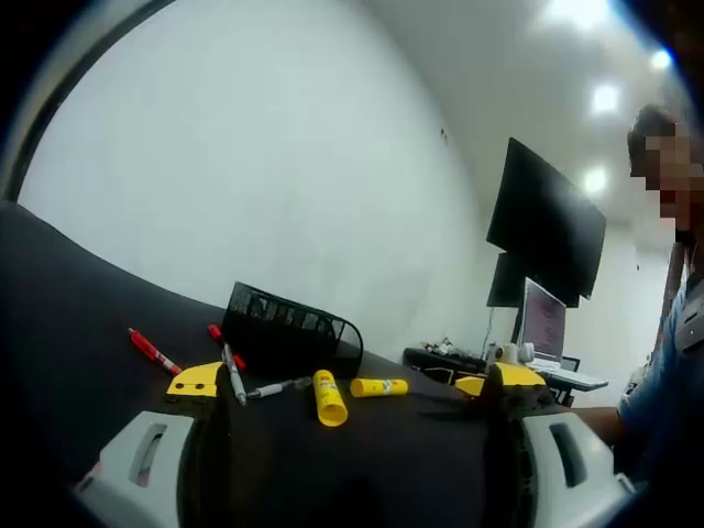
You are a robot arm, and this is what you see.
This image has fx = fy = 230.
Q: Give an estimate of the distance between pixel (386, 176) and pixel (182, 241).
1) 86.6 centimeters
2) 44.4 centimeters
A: 1)
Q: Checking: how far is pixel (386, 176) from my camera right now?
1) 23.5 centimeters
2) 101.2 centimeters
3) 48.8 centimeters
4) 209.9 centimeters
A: 2)
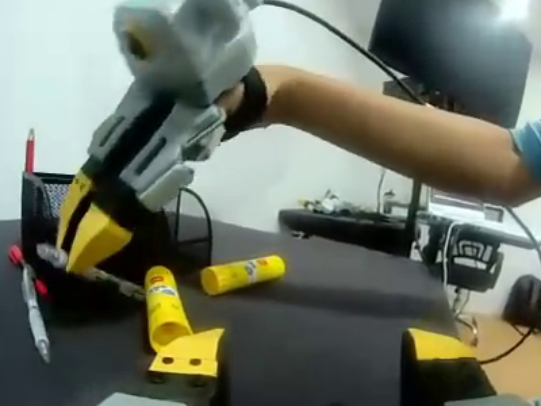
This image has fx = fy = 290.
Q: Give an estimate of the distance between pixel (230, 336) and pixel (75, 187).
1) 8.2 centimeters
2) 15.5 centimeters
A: 2)
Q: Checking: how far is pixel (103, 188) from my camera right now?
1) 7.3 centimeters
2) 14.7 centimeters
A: 2)
